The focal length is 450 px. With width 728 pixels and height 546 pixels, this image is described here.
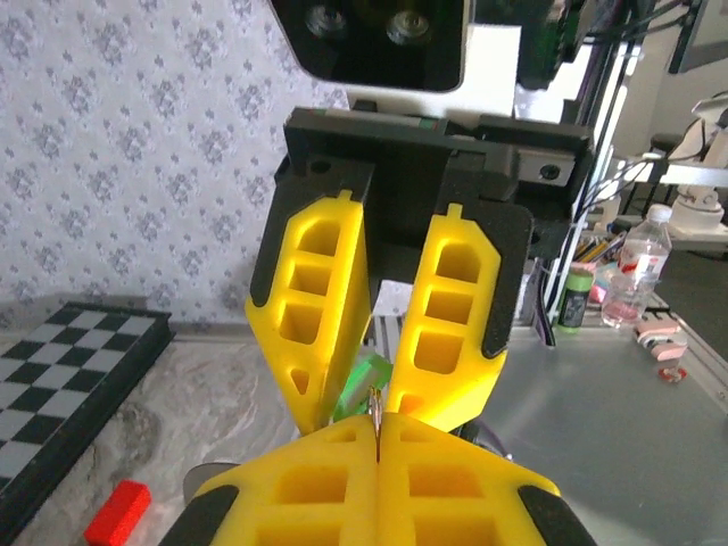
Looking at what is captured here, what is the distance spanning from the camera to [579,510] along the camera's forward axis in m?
0.505

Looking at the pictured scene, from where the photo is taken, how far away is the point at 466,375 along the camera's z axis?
10.4 cm

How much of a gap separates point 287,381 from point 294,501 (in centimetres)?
4.2

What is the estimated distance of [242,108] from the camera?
621 mm

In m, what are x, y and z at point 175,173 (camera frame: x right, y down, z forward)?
(-0.289, -0.150, 0.663)

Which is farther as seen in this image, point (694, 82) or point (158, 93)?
point (694, 82)

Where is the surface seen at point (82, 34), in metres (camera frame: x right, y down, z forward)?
(-0.368, -0.306, 0.565)

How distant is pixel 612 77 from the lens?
58.3 cm

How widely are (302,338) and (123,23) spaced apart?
626 millimetres

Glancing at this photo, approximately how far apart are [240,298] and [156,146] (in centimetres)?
27.9

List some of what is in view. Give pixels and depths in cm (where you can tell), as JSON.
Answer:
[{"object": "thin silvery keyring", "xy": [375, 400]}, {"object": "small red block", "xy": [117, 512], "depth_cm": 44.2}]

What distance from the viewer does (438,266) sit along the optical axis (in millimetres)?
116

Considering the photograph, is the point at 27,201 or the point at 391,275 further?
the point at 27,201

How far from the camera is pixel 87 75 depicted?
589 millimetres

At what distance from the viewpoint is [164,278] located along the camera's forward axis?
75.2cm

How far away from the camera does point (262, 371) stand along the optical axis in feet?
2.190

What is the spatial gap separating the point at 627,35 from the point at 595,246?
329 mm
